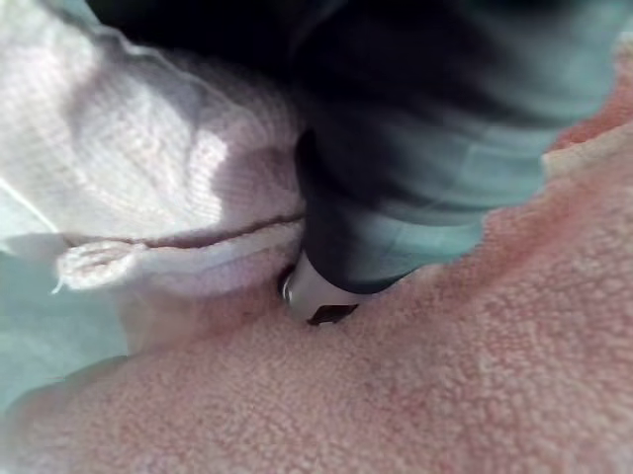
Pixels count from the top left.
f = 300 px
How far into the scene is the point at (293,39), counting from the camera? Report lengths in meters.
0.068 meters
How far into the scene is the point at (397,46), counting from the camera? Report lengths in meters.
0.062 meters
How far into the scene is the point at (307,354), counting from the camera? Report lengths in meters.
0.083 meters
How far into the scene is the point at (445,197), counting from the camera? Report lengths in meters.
0.078 meters
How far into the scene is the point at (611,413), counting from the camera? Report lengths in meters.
0.066 meters
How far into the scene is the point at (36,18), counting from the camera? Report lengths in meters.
0.085 meters
